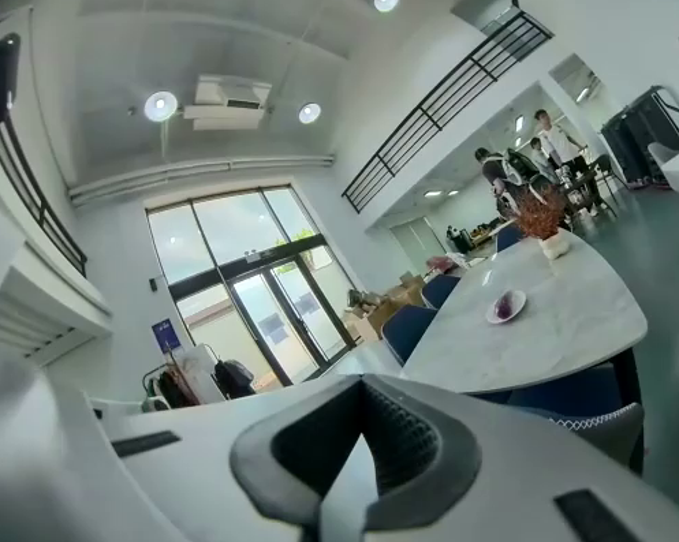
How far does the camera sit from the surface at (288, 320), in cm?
408.3 centimetres.
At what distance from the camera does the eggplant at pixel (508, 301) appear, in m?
0.524 metres.
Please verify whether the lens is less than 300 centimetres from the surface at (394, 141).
Nope.
